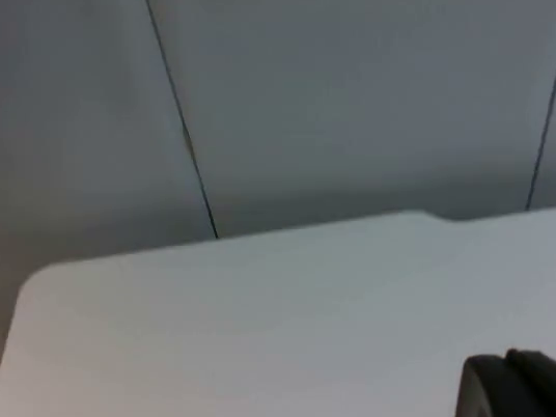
More than 10 inches between the camera and the grey partition wall at pixel x=349, y=91? -> yep
Judging from the image, how far is the grey partition wall at pixel x=349, y=91 from the surface at x=267, y=186, in inches? -> 6.2 inches
How far apart are the surface at x=171, y=250 and the surface at x=407, y=66 in real space, point to point, in inches? -> 13.7 inches
I need to know which of the surface at x=535, y=205 and the surface at x=407, y=66 is farther from the camera. -> the surface at x=535, y=205
